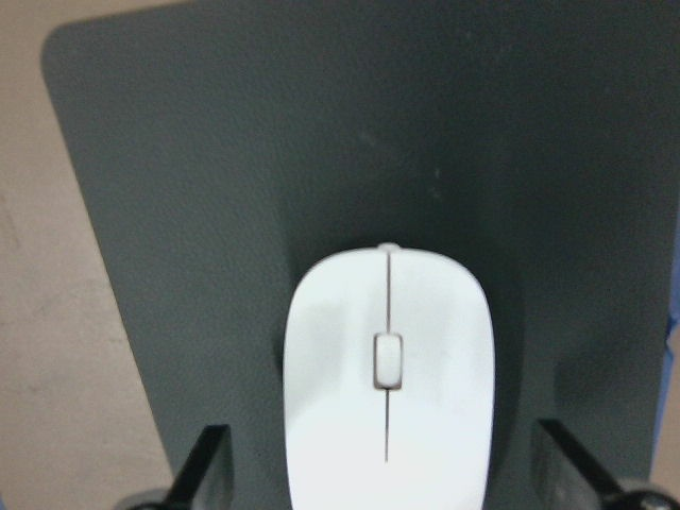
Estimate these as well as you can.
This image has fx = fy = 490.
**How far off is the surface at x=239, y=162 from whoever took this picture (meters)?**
0.137 meters

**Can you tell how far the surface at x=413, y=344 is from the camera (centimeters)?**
13.2 centimeters

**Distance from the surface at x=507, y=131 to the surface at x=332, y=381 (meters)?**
0.082 meters

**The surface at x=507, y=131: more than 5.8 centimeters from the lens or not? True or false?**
true

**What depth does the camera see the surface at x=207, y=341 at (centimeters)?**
15.8 centimeters

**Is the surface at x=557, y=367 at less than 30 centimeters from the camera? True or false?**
true

